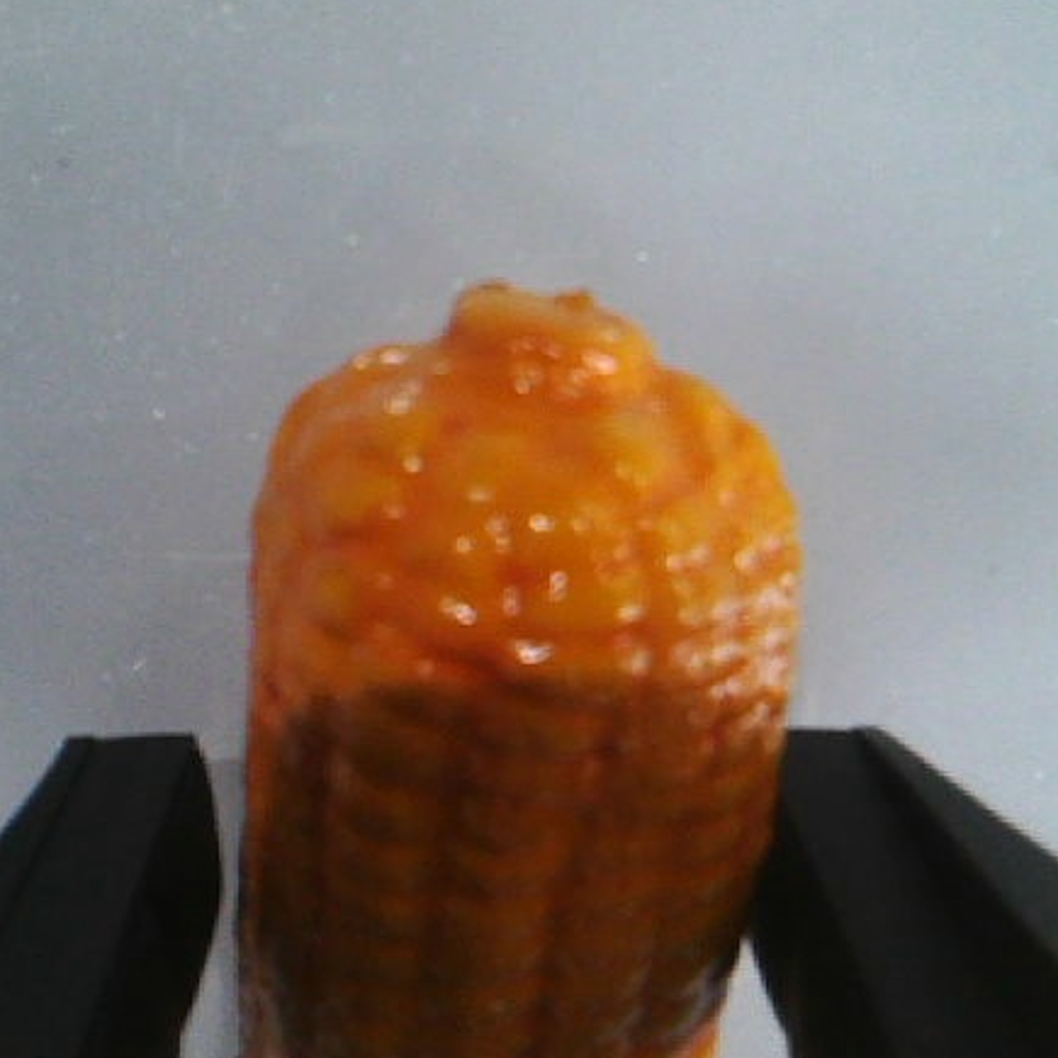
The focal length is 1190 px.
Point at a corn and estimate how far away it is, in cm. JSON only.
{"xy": [524, 560], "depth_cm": 8.5}
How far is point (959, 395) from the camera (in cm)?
12.5
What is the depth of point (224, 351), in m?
0.12
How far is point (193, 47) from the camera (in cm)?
11.7
